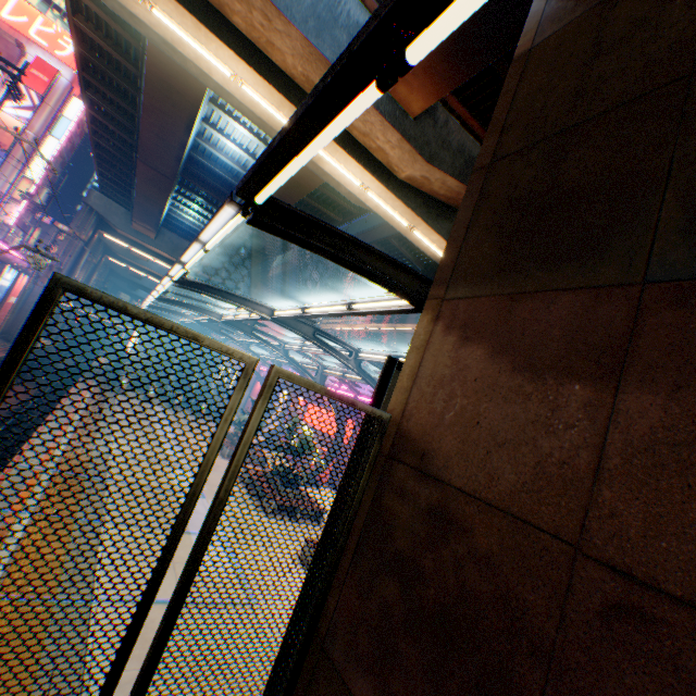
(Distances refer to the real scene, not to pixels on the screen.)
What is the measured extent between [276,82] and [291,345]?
457 inches

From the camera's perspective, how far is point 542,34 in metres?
3.69

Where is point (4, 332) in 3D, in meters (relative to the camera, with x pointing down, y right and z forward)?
(-1.45, -31.52, 31.97)

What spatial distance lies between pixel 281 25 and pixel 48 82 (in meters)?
60.2

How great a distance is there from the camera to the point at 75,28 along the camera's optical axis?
14492 millimetres

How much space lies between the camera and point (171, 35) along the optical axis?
30.9 feet

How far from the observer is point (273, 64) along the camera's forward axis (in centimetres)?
980

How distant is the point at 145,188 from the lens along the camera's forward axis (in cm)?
2378

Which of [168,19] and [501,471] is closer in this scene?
[501,471]

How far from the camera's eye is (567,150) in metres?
2.79

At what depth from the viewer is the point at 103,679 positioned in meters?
4.96

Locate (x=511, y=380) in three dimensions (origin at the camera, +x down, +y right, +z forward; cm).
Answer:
(22, 111, 237)

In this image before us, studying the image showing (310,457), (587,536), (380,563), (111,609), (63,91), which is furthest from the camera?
(63,91)

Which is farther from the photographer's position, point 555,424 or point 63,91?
point 63,91

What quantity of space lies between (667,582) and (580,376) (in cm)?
100

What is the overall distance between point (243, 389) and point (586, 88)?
145 inches

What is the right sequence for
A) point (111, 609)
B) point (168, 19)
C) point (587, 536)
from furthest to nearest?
point (168, 19), point (111, 609), point (587, 536)

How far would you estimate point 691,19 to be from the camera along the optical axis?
2408 millimetres

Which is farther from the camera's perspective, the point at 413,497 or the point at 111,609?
the point at 111,609

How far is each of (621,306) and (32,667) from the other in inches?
315

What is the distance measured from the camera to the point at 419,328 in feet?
10.9

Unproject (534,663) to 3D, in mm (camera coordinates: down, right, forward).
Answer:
(1523, 899, 1678)

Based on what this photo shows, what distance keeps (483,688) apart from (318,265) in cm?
3006
